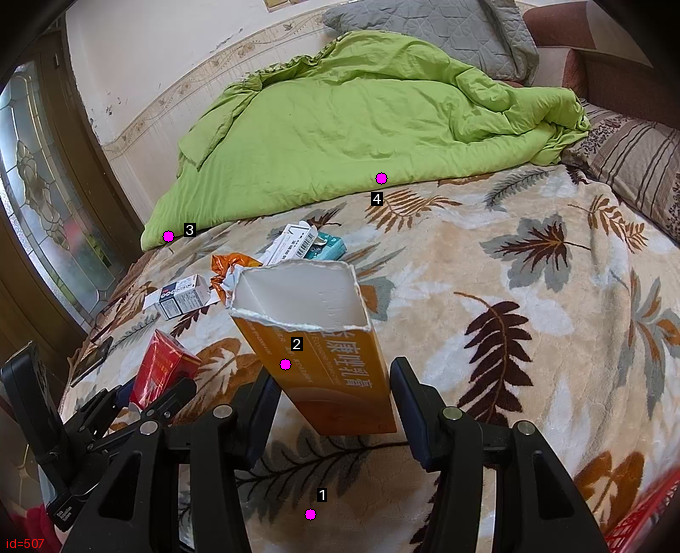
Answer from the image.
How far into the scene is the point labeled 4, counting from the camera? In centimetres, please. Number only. 45.4
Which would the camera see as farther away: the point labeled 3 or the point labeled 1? point labeled 3
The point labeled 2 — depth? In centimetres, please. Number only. 9.3
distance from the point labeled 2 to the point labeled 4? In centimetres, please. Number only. 44.8
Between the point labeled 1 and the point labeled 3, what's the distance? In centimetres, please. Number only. 73.9
